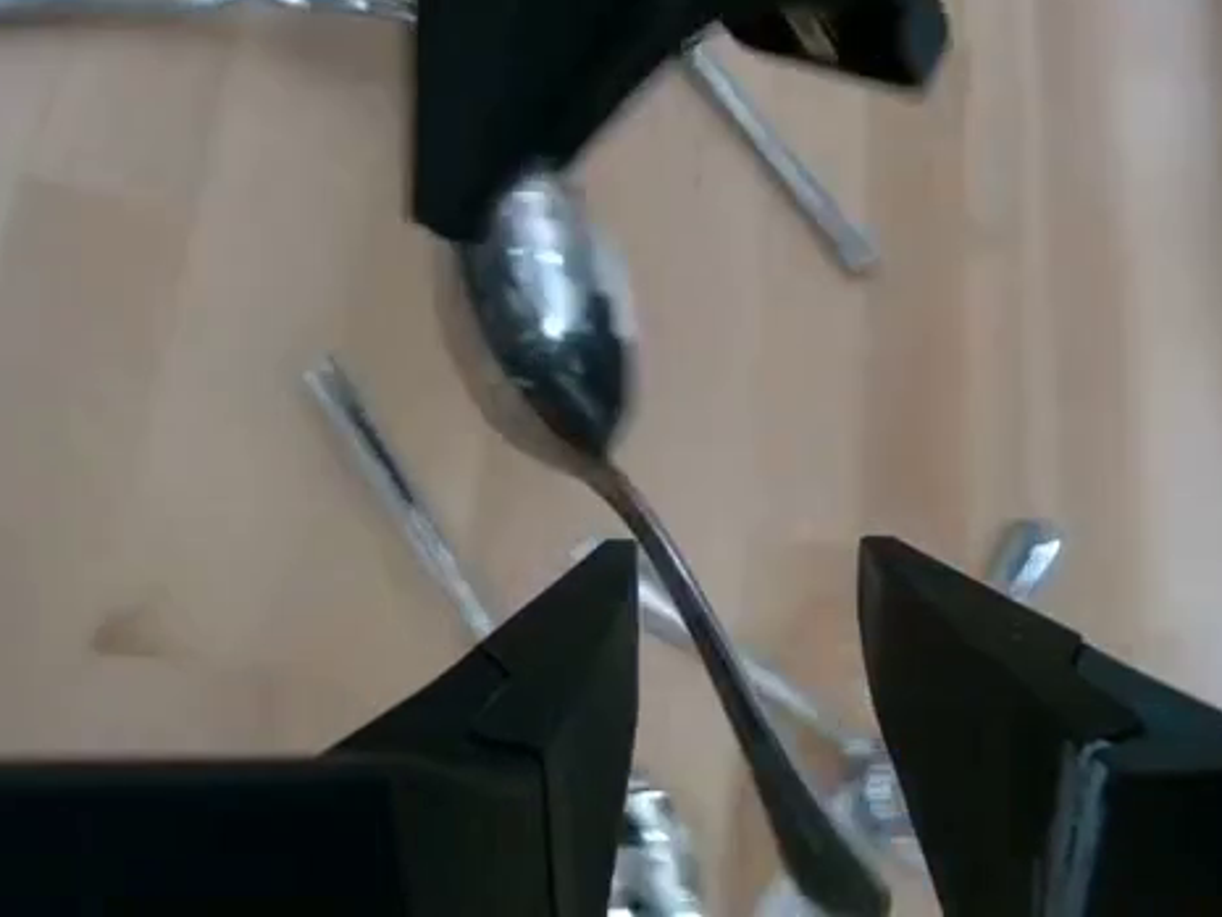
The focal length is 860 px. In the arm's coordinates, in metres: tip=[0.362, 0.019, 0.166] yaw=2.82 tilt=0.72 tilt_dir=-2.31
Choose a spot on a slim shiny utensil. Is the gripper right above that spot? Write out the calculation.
Slim shiny utensil: at (655, 876)
Going straight down, the gripper lands at: (517, 644)
Offset right in the image ≈ 0.039 m
Offset up in the image ≈ -0.064 m
Image right, in the arm's axes = (cos(yaw), sin(yaw)) = (cos(2.82), sin(2.82)) = (-0.949, 0.316)
Image up, in the arm's axes = (-sin(yaw), cos(yaw)) = (-0.316, -0.949)
Move = offset right × image right + offset up × image up = 0.039 × (-0.949, 0.316) + (-0.064) × (-0.316, -0.949) = (-0.017, 0.073) m
Target = tip + move = (0.362, 0.019) + (-0.017, 0.073) = (0.345, 0.092) m
Distance to move = √((-0.017)² + 0.073²) = 0.075 m
Lined up (within 0.02 m)? 0.075 ≥ 0.02, so no
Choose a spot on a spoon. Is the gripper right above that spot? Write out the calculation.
Spoon: at (540, 300)
Going straight down, the gripper lands at: (517, 644)
Offset right in the image ≈ -0.024 m, ignoring height (the point only appears right of the landing spot because of the viewpoint)
Offset up in the image ≈ 0.047 m
Image right, in the arm's axes = (cos(yaw), sin(yaw)) = (cos(2.82), sin(2.82)) = (-0.949, 0.316)
Image up, in the arm's axes = (-sin(yaw), cos(yaw)) = (-0.316, -0.949)
Move = offset right × image right + offset up × image up = -0.024 × (-0.949, 0.316) + 0.047 × (-0.316, -0.949) = (0.008, -0.052) m
Target = tip + move = (0.362, 0.019) + (0.008, -0.052) = (0.370, -0.033) m
Distance to move = √(0.008² + (-0.052)²) = 0.053 m
Lined up (within 0.02 m)? 0.053 ≥ 0.02, so no
